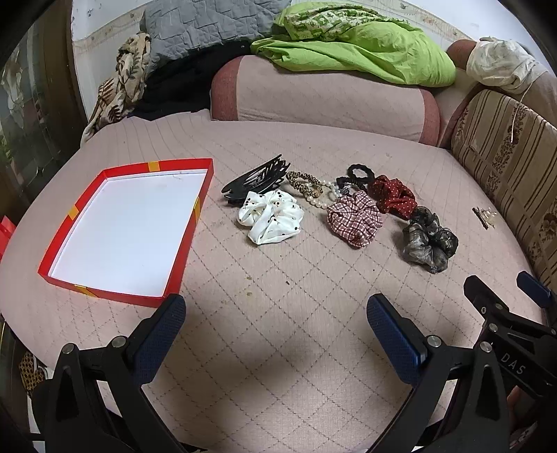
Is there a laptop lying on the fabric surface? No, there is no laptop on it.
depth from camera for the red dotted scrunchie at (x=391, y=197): About 30.8 cm
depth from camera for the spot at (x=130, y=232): About 25.7 cm
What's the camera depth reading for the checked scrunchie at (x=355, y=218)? About 26.4 cm
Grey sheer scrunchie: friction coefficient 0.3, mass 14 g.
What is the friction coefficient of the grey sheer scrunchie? Its friction coefficient is 0.3.
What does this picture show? Several hair accessories and a red-bordered white board lie on a pale fabric surface, with cushions and cloths behind them and black gripper parts in front.
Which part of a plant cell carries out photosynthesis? The chloroplast.
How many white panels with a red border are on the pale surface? Just one.
